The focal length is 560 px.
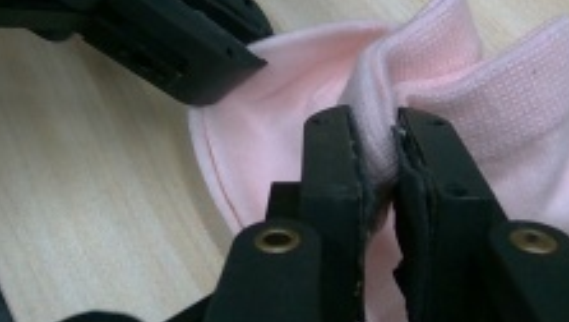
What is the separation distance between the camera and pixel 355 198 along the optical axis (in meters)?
0.071

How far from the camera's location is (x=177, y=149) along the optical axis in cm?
16.4

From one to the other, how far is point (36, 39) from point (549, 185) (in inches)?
6.26

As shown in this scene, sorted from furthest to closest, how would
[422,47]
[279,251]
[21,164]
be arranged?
[21,164], [422,47], [279,251]

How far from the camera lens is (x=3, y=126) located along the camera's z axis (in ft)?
0.566

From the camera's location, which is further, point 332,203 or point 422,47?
point 422,47

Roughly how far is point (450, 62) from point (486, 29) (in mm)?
78

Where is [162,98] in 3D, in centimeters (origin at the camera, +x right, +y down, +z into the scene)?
(-3.7, -1.9, 17.1)

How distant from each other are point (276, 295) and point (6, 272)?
0.122 m

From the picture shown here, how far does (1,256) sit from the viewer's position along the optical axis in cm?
15.8

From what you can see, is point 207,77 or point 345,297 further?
point 207,77

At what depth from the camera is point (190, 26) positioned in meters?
0.133

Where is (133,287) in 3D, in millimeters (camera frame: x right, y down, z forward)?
(-39, 33, 151)

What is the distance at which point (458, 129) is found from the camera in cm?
9.8

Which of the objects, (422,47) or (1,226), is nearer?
(422,47)

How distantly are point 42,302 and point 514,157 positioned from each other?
123 mm

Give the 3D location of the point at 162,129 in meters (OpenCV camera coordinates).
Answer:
(-0.036, -0.010, 0.167)

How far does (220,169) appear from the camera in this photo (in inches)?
5.74

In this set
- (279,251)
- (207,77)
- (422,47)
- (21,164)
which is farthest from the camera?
(21,164)

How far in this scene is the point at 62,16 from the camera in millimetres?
123

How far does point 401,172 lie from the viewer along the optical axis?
0.085 meters

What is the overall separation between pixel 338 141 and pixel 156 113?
0.097 m
